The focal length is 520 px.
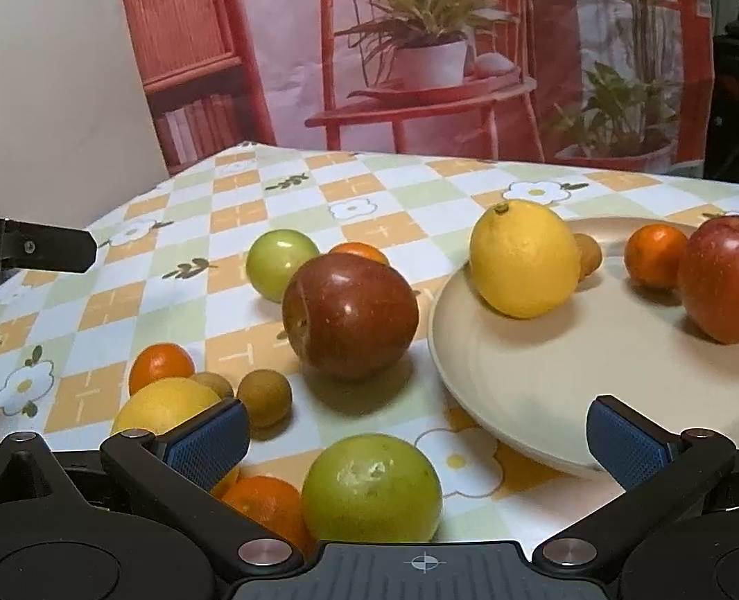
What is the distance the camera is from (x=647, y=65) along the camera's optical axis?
941 millimetres

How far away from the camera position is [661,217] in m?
0.338

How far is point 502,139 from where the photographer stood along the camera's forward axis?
98.9 centimetres

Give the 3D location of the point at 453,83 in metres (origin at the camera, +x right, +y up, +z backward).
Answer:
(0.153, 0.410, -0.913)

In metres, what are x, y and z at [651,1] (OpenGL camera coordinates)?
(0.600, 0.649, -0.863)

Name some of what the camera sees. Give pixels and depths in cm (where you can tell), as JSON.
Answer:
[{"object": "dark red apple", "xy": [349, 314], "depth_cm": 22.3}, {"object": "small brown fruit", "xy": [588, 253]}, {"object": "lemon", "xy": [523, 258], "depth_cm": 23.2}, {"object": "green apple", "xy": [279, 265]}, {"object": "large green fruit", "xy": [371, 488], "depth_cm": 15.4}, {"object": "beige plate", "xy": [636, 384], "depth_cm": 20.8}]

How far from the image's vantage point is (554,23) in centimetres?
87.5

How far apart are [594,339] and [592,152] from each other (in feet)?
3.109

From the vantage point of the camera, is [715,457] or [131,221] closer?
[715,457]

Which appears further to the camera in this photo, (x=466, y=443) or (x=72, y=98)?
(x=72, y=98)

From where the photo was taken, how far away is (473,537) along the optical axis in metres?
0.171

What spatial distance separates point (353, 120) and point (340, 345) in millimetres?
781

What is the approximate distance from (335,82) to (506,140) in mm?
368

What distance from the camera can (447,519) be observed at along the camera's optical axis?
0.180 meters

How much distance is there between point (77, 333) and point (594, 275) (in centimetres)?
35.8

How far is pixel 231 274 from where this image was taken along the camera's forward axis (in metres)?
0.377

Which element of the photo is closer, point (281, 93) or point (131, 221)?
point (131, 221)

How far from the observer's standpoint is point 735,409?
0.588 ft
